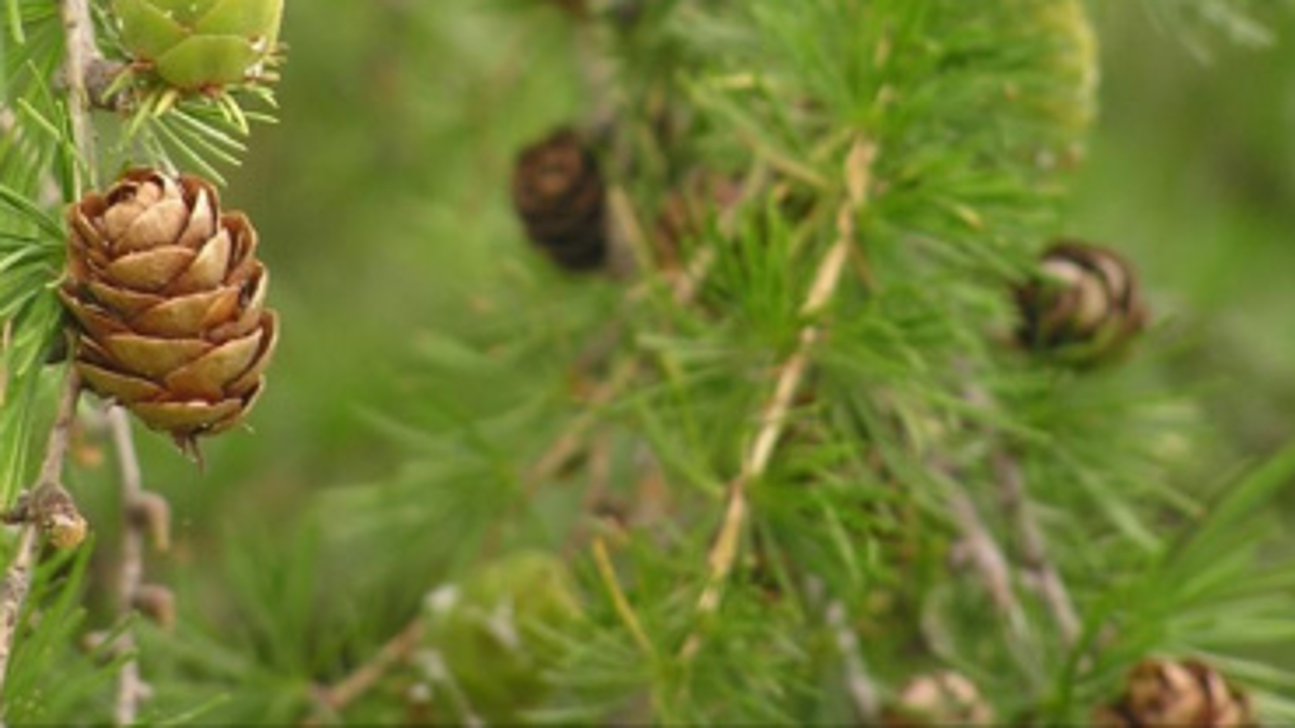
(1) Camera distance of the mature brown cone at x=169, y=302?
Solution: 14.4 inches
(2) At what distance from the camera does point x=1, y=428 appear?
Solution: 15.0 inches
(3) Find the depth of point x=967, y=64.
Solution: 19.2 inches
